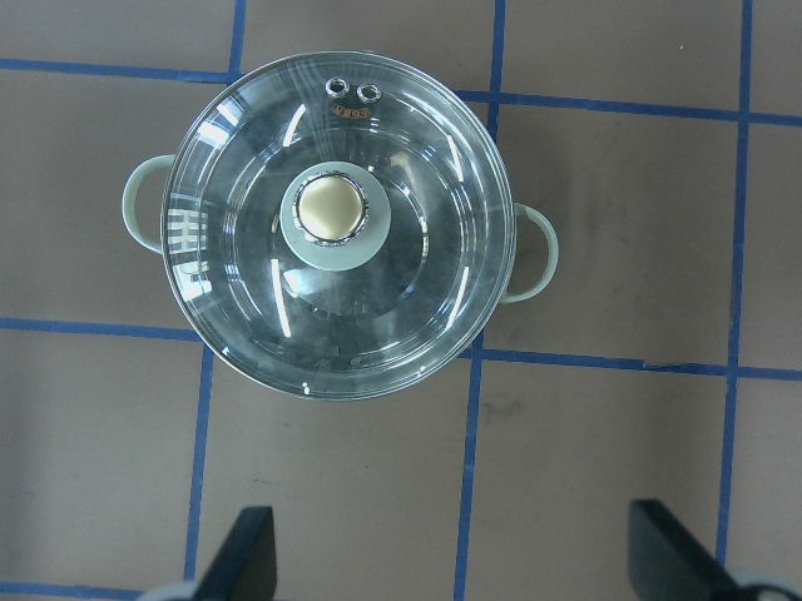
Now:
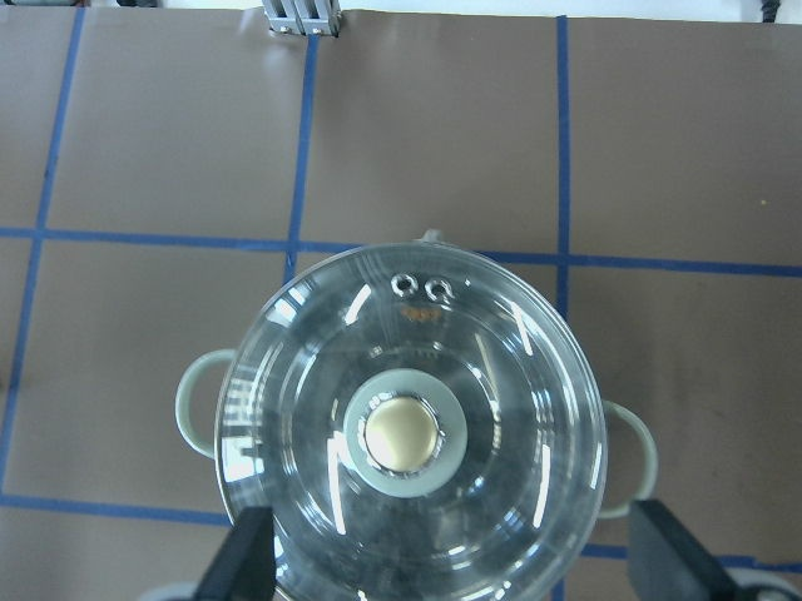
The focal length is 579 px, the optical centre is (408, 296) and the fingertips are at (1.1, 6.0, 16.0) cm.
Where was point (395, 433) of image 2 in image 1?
[325, 206]
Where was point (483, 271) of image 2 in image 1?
[411, 80]
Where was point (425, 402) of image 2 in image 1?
[352, 182]
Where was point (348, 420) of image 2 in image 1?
[284, 205]
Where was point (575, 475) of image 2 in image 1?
[488, 259]
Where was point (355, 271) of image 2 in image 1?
[290, 80]
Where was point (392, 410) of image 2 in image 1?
[323, 185]
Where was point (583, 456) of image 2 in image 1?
[494, 245]
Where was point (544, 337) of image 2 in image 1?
[464, 141]
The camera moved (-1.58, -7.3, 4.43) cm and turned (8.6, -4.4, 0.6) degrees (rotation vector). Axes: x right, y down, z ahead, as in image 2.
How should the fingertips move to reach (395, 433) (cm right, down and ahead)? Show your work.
Match in image 1: (325, 206)
Lens distortion: small
Without the rotation = (325, 206) rotated by (-8.6, 4.4, -0.6) degrees = (370, 295)
Disparity in y = 295 - 433 = -138 px
Pixels from centre = 295 - 296 = -1 px
Depth = (focal length × move down - pixels from centre × move ahead) / disparity = (579 × (-7.3) - (-1) × 4.43) / (-138) = (-4226.7 - (-4.43)) / (-138) = -4222.27 / (-138) = 30.6 cm
Right of the camera = (x - centre x) × depth / focal length = (395 - 408) × 30.6 / 579 = -0.7 cm
Down from the camera = (y - centre y) × depth / focal length = (433 - 296) × 30.6 / 579 = 7.2 cm
From the fingertips = (right, down, depth) - fingertips = (-0.7, 7.2, 30.6) - (1.1, 6.0, 16.0) = (-1.8, 1.2, 14.6) cm
If I closed now, would that point be between the fingertips? no
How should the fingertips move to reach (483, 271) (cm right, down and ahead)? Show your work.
Match in image 1: (411, 80)
Lens distortion: small
Without the rotation = (411, 80) rotated by (-8.6, 4.4, -0.6) degrees = (453, 174)
Disparity in y = 174 - 271 = -97 px
Pixels from centre = 174 - 296 = -122 px
Depth = (focal length × move down - pixels from centre × move ahead) / disparity = (579 × (-7.3) - (-122) × 4.43) / (-97) = (-4226.7 - (-540.46)) / (-97) = -3686.24 / (-97) = 38.0 cm
Right of the camera = (x - centre x) × depth / focal length = (483 - 408) × 38.0 / 579 = 4.9 cm
Down from the camera = (y - centre y) × depth / focal length = (271 - 296) × 38.0 / 579 = -1.6 cm
From the fingertips = (right, down, depth) - fingertips = (4.9, -1.6, 38.0) - (1.1, 6.0, 16.0) = (3.8, -7.6, 22.0) cm
If I closed now, would that point be between the fingertips? no
